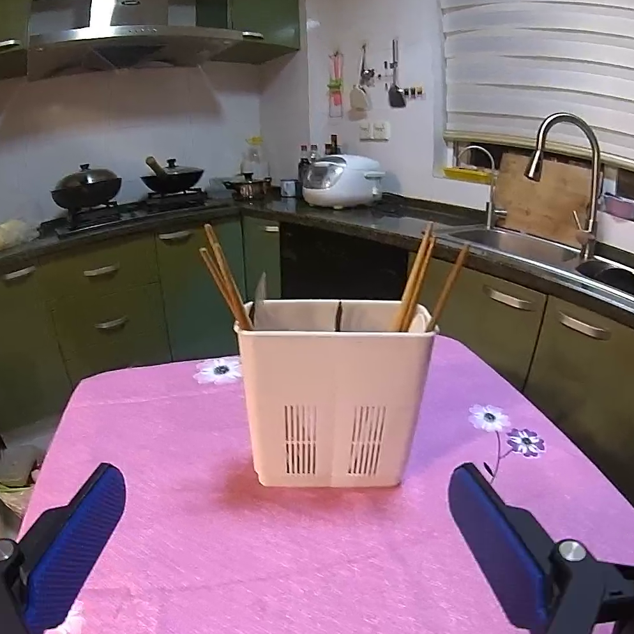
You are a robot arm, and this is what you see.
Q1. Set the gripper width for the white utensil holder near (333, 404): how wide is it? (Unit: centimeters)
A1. 13.4 cm.

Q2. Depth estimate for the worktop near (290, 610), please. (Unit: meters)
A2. 0.238 m.

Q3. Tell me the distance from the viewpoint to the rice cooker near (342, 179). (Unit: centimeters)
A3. 133.9 cm.

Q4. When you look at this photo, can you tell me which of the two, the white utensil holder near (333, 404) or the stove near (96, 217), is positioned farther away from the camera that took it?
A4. The stove.

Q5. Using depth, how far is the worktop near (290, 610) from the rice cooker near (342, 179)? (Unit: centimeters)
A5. 140.2 cm.

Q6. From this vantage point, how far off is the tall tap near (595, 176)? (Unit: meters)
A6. 0.780 m.

